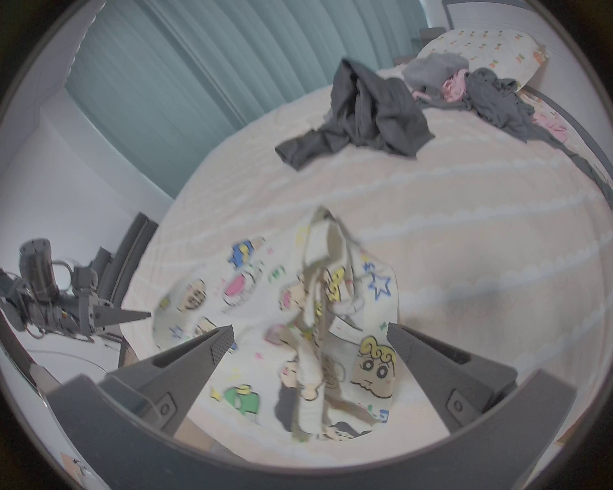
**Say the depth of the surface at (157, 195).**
The surface at (157, 195) sits 175 cm from the camera.

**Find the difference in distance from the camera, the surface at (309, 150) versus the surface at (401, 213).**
Subtracting the depth of the surface at (401, 213) from that of the surface at (309, 150) gives 12 cm.

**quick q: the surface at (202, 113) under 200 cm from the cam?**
yes

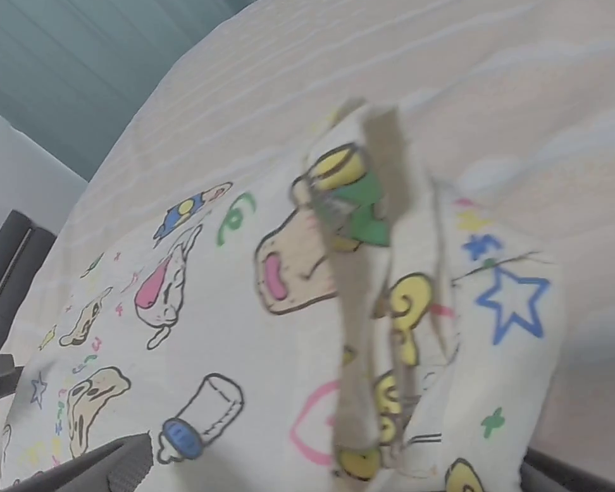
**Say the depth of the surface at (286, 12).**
The surface at (286, 12) sits 54 cm from the camera.

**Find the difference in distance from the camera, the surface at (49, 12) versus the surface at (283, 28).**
Subtracting the depth of the surface at (283, 28) from that of the surface at (49, 12) gives 63 cm.

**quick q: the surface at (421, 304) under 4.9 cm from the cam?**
no

